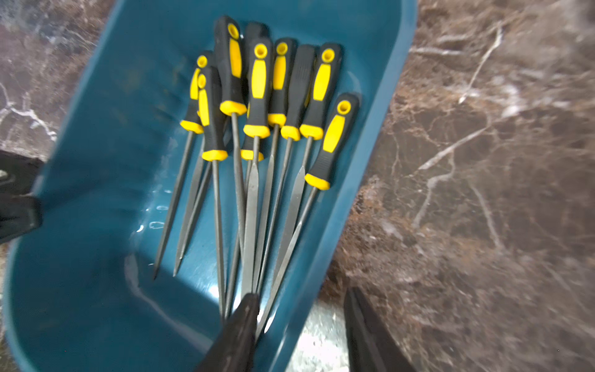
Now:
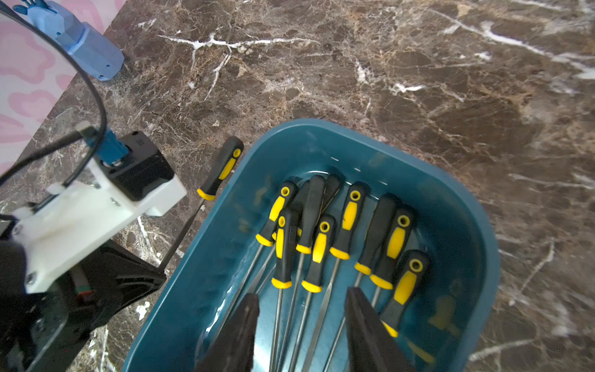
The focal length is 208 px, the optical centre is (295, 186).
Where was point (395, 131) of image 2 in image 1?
out of view
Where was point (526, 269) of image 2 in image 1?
[474, 61]
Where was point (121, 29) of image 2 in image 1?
out of view
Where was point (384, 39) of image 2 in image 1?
out of view
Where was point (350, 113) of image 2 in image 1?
out of view
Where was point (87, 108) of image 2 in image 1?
out of view
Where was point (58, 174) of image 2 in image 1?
out of view
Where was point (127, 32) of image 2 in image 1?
out of view
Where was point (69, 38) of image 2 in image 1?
out of view
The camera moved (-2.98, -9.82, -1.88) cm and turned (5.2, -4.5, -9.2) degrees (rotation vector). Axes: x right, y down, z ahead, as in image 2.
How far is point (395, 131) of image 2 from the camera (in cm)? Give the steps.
In image 1: out of view, so can't triangulate
Depth by eye: about 20.0 cm
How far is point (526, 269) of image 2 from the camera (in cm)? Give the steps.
In image 1: (474, 61)
Lens distortion: small, but non-square pixels can throw off triangulation
Depth by eye: about 14.9 cm
